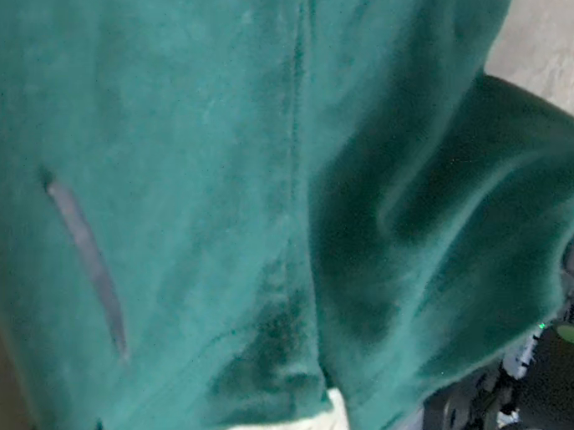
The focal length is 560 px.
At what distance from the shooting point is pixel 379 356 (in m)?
0.20

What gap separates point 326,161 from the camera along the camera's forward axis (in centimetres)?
17.5

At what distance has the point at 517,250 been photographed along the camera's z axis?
0.687ft

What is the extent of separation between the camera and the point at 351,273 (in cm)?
18.9

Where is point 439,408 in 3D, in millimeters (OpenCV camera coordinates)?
(68, 88, 352)

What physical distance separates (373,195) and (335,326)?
38 millimetres

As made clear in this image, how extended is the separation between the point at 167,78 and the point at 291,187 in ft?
0.18

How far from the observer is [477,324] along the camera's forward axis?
22.2 centimetres

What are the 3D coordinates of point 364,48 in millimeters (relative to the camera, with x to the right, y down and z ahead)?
(21, -45, 176)

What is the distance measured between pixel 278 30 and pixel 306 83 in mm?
18

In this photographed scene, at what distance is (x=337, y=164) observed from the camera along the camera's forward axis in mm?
181

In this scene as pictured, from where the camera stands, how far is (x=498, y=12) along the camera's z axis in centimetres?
22.6

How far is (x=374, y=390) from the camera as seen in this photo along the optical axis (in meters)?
0.21

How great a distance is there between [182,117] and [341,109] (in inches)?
2.85

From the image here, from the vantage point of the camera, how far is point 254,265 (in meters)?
0.15

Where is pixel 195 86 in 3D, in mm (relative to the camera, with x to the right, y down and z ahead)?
(-17, -24, 112)

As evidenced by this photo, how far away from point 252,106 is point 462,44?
0.11 m
